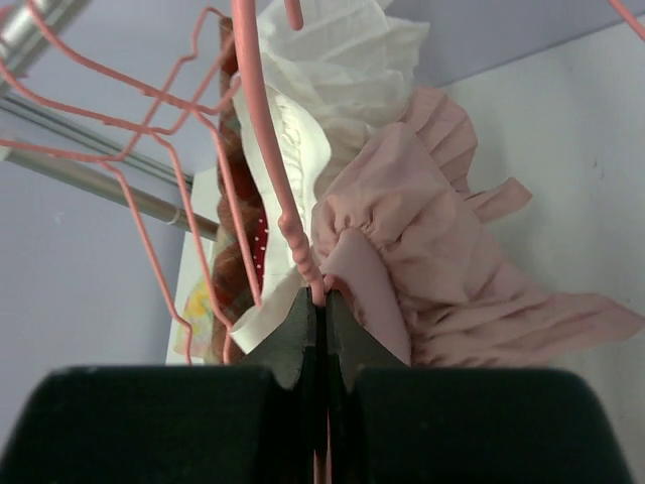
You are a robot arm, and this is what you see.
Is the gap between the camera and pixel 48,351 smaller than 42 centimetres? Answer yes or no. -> No
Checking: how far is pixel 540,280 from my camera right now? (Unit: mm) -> 511 millimetres
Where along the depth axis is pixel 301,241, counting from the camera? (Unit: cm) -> 11.8 centimetres
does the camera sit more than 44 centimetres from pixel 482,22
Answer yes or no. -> Yes
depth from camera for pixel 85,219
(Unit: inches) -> 33.5 inches
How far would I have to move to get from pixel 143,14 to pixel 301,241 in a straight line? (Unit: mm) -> 602 millimetres
